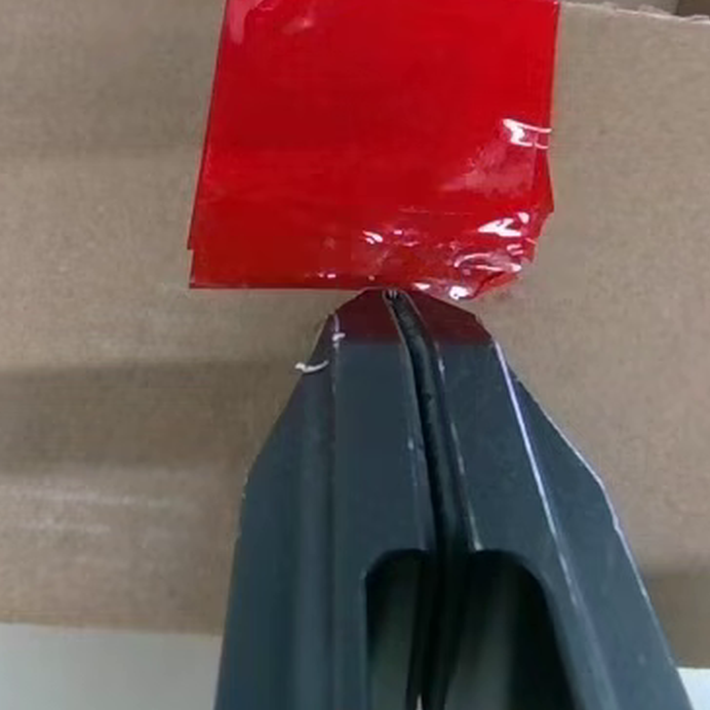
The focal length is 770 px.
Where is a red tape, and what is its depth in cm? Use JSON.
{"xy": [379, 123], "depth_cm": 10.3}
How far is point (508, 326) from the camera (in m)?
0.104
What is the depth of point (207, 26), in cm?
10.2
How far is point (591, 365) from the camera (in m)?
0.103
